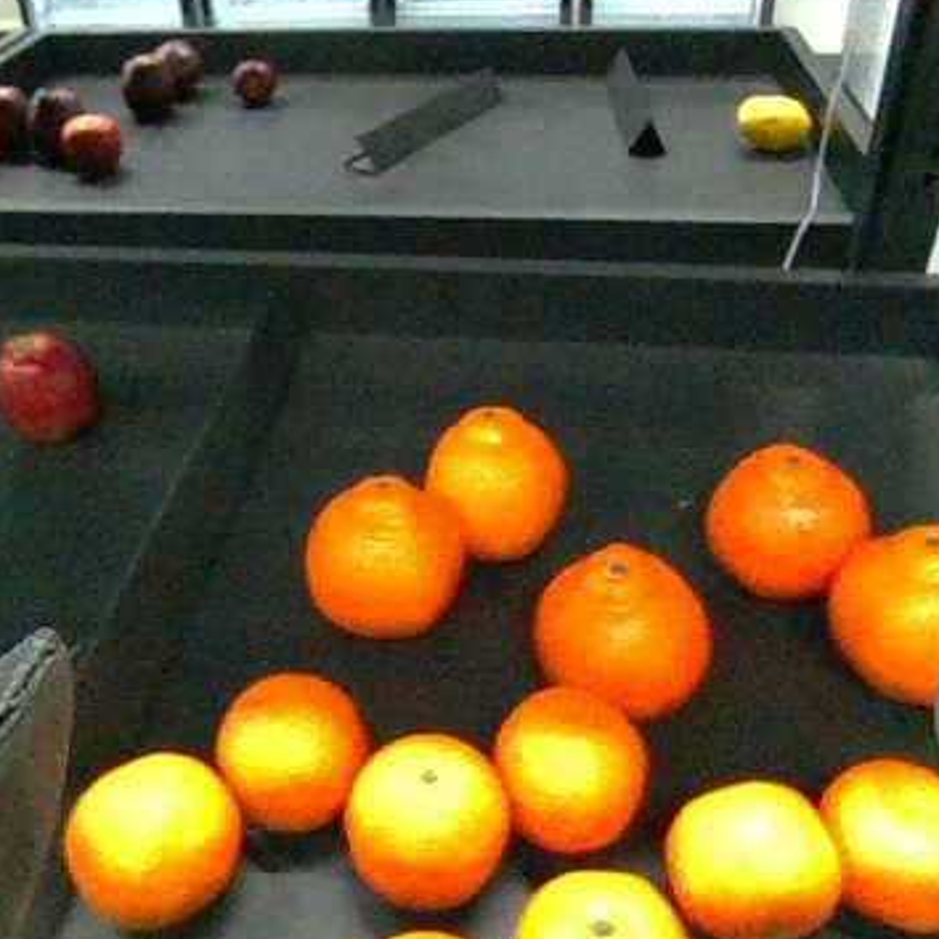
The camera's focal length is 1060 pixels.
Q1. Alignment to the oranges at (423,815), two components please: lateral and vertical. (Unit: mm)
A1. Shift 6 mm left and 316 mm down.

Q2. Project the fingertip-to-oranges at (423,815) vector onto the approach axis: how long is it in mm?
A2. Roughly 252 mm ahead of the tips.

